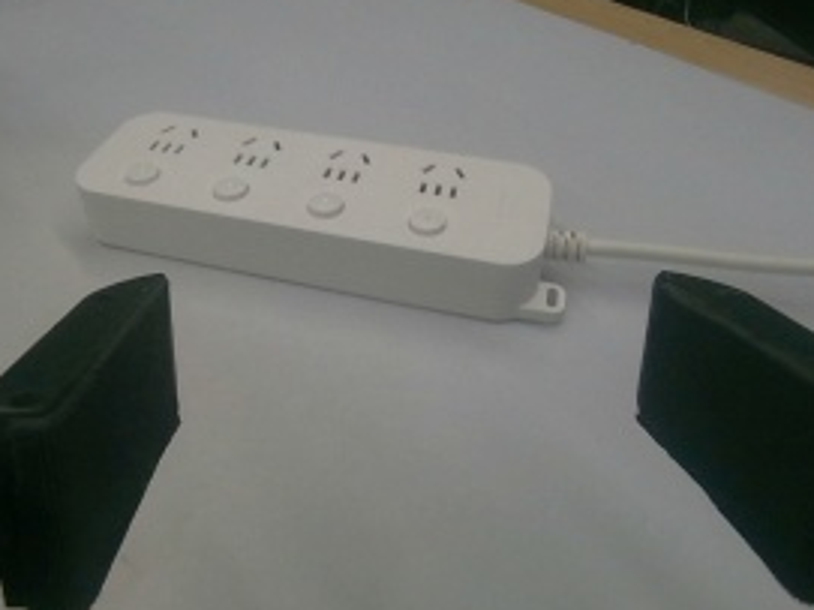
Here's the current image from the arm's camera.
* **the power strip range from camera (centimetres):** 25.7
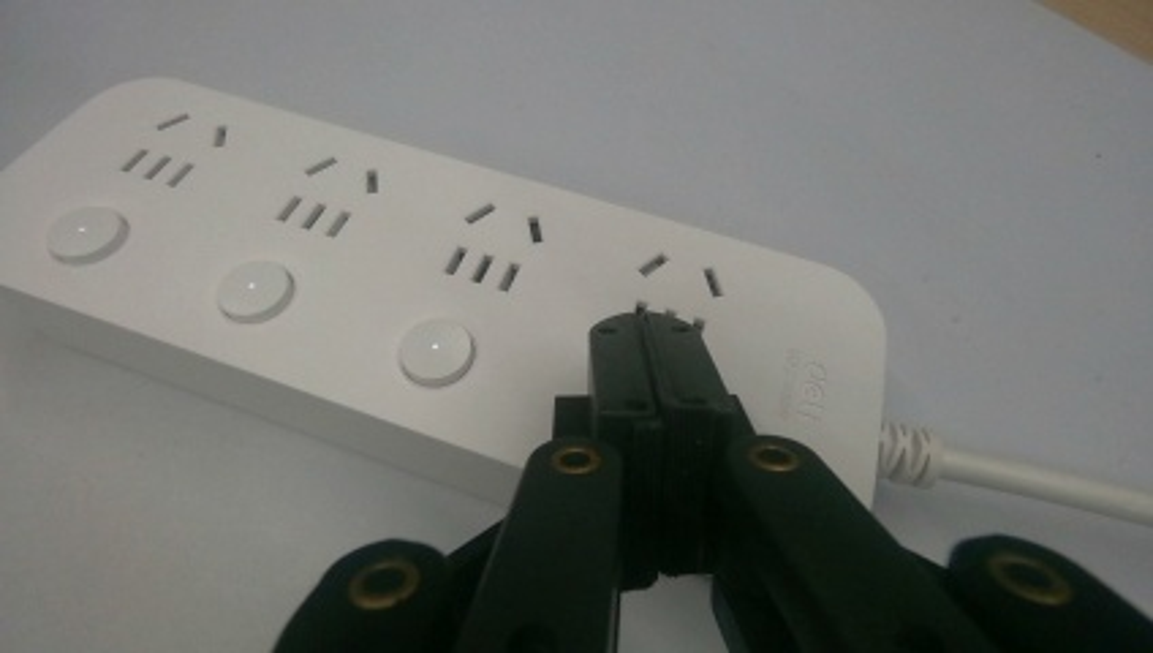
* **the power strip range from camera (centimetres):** 12.6
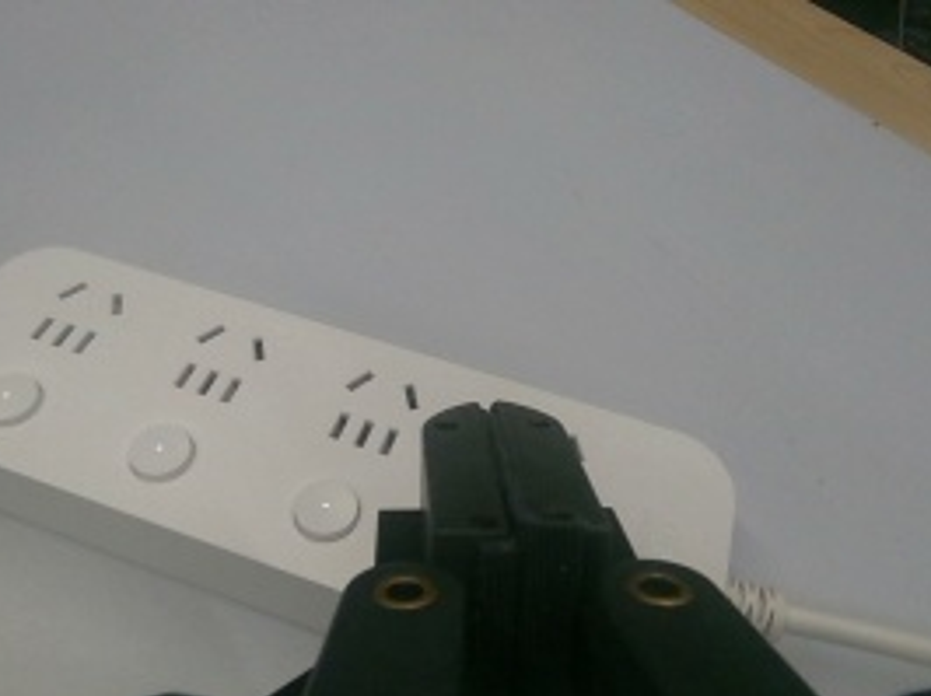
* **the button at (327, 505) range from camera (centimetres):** 16.9
